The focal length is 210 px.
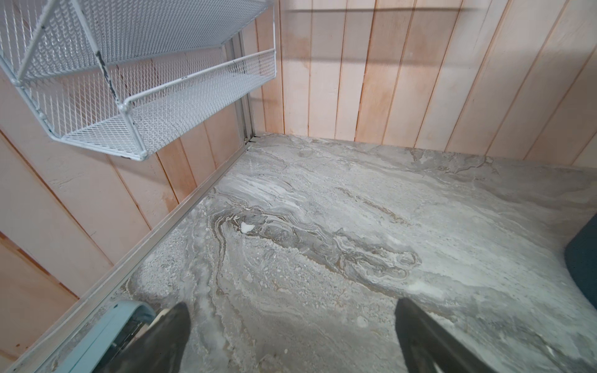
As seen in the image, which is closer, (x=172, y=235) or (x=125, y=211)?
(x=172, y=235)

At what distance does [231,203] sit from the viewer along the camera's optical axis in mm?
343

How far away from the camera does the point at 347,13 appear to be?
0.404 m

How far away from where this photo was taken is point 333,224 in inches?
11.80

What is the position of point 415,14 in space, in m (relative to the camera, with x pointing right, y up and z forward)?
(0.222, 0.301, 0.377)

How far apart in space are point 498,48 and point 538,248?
32.7 cm

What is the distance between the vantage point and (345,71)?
1.494 feet

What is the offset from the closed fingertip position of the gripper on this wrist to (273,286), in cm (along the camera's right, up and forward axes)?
(-2.1, -4.7, 14.1)

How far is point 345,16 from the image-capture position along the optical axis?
40.7cm

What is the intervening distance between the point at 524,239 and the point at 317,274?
27.4 centimetres

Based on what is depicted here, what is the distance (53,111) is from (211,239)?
7.97 inches

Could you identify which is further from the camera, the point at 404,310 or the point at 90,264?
the point at 90,264

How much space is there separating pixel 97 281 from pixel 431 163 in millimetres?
585

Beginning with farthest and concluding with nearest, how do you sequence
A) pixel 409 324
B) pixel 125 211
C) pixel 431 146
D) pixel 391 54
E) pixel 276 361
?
pixel 431 146, pixel 391 54, pixel 125 211, pixel 276 361, pixel 409 324

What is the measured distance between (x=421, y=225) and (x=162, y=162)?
16.76 inches

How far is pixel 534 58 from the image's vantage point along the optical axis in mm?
363

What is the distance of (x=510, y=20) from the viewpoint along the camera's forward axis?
13.72 inches

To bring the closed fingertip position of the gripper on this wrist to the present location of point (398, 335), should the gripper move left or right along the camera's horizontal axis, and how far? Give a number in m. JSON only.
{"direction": "right", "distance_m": 0.048}

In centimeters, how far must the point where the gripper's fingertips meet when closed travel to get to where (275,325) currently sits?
13.2

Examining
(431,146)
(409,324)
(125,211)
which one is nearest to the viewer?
(409,324)

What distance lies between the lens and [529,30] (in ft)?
1.141

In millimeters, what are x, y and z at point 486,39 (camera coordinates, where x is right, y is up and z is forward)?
(341, 252, 368)

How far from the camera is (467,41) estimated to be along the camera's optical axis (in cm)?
37.6

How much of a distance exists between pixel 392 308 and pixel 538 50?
48.4cm

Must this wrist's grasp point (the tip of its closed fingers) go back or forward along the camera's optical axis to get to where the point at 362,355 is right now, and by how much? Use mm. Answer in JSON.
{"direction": "forward", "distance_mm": 90}

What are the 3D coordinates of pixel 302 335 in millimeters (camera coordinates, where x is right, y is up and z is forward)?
(10, -126, 197)

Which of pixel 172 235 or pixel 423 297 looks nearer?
pixel 423 297
